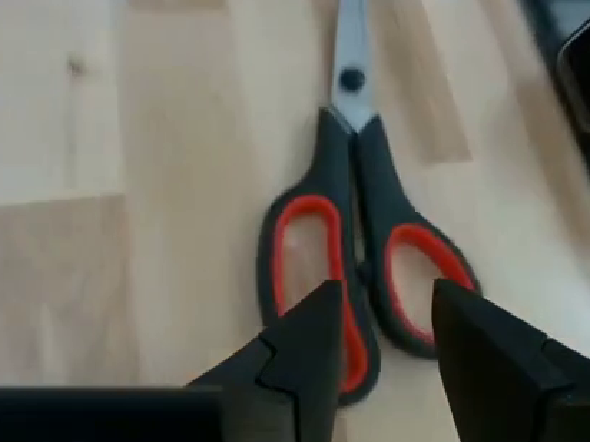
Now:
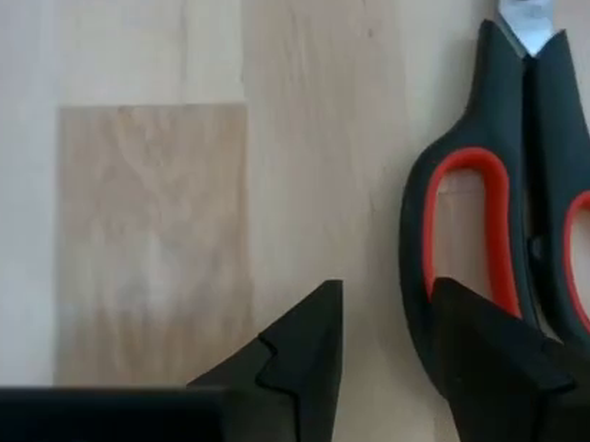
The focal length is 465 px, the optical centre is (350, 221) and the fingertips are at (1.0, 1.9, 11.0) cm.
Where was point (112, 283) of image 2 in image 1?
[6, 360]
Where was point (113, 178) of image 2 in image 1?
[7, 267]
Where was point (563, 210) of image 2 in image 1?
[385, 239]
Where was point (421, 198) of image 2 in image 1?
[272, 240]
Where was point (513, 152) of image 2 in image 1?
[344, 203]
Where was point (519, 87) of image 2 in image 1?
[346, 156]
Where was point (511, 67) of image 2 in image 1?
[340, 141]
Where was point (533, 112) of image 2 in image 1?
[358, 173]
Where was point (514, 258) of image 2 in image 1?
[349, 279]
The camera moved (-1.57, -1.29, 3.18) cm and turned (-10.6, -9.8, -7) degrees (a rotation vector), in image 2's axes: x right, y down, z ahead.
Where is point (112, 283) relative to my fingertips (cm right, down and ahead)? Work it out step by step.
In image 1: (6, 360)
Lens distortion: small
Without the rotation = (6, 360) rotated by (10.6, 9.8, 7) degrees = (116, 229)
Parallax in y = 229 − 283 = -54 px
Pixels from centre = 229 − 221 = 8 px
Depth = (focal length × move down − pixels from centre × move ahead) ÷ parallax = (465 × (-1.29) − 8 × 3.18) ÷ (-54) = (-599.85 − 25.44) ÷ (-54) = -625.29 ÷ (-54) = 11.6 cm
Right of the camera = (x − centre x) × depth ÷ focal length = (112 − 350) × 11.6 ÷ 465 = -5.9 cm
Down from the camera = (y − centre y) × depth ÷ focal length = (283 − 221) × 11.6 ÷ 465 = 1.5 cm
Offset = (right, down, depth) − fingertips = (-5.9, 1.5, 11.6) − (1.0, 1.9, 11.0) = (-6.9, -0.4, 0.6) cm
Between the fingers? no
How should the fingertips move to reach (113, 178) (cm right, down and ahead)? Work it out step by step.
In image 1: (7, 267)
Lens distortion: small
Without the rotation = (7, 267) rotated by (10.6, 9.8, 7) degrees = (118, 147)
Parallax in y = 147 − 178 = -31 px
Pixels from centre = 147 − 221 = -74 px
Depth = (focal length × move down − pixels from centre × move ahead) ÷ parallax = (465 × (-1.29) − (-74) × 3.18) ÷ (-31) = (-599.85 − (-235.32)) ÷ (-31) = -364.53 ÷ (-31) = 11.8 cm
Right of the camera = (x − centre x) × depth ÷ focal length = (113 − 350) × 11.8 ÷ 465 = -6.0 cm
Down from the camera = (y − centre y) × depth ÷ focal length = (178 − 221) × 11.8 ÷ 465 = -1.1 cm
Offset = (right, down, depth) − fingertips = (-6.0, -1.1, 11.8) − (1.0, 1.9, 11.0) = (-7.0, -3.0, 0.8) cm
Between the fingers? no
